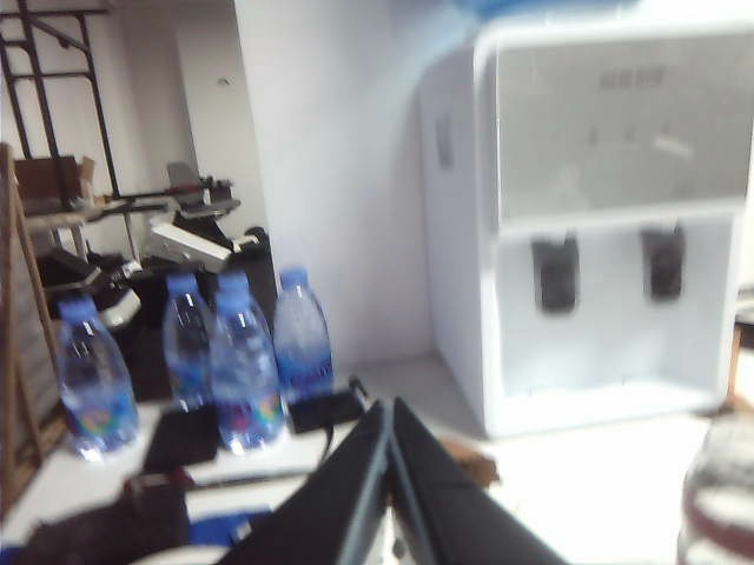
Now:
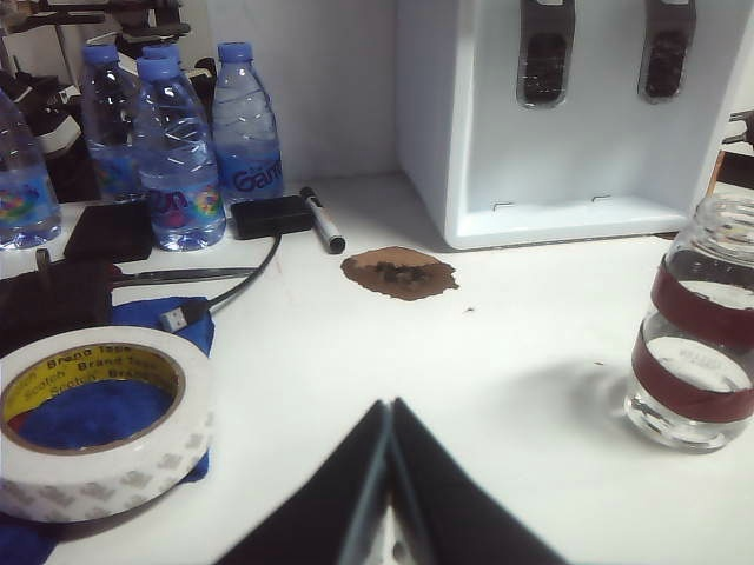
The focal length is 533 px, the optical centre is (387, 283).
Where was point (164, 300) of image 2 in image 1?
[235, 516]
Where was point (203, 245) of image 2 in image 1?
[262, 442]
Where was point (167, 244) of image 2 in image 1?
[231, 443]
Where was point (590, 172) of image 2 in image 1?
[615, 359]
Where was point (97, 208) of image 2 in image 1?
[171, 417]
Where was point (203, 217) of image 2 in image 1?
[264, 420]
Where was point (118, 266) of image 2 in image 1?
[189, 472]
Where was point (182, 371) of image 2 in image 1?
out of view
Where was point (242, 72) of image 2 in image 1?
[300, 294]
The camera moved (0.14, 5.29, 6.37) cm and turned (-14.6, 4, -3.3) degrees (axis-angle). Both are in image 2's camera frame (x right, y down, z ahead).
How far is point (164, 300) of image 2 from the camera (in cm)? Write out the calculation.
In image 1: (235, 516)
Lens distortion: small
With the camera's turn undone = (235, 516) rotated by (14.6, -4, 3.3) degrees = (197, 361)
Shift in y = 361 − 300 = 61 px
Pixels from centre = 361 − 283 = 78 px
Depth = (focal length × move down − pixels from centre × move ahead) / shift = (533 × 5.29 − 78 × 6.37) / 61 = (2819.57 − 496.86) / 61 = 2322.71 / 61 = 38.1 cm
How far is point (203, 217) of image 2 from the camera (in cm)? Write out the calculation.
In image 1: (264, 420)
Lens distortion: small
With the camera's turn undone = (264, 420) rotated by (14.6, -4, 3.3) degrees = (225, 274)
Shift in y = 274 − 217 = 57 px
Pixels from centre = 274 − 283 = -9 px
Depth = (focal length × move down − pixels from centre × move ahead) / shift = (533 × 5.29 − (-9) × 6.37) / 57 = (2819.57 − (-57.33)) / 57 = 2876.9 / 57 = 50.5 cm
